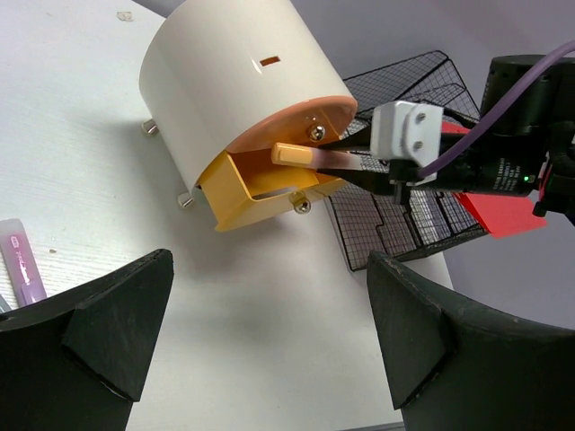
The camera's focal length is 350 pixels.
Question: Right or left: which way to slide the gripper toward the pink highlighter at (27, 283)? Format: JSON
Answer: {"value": "left"}

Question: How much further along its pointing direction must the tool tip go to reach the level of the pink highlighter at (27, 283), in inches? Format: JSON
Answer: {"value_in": 3.6}

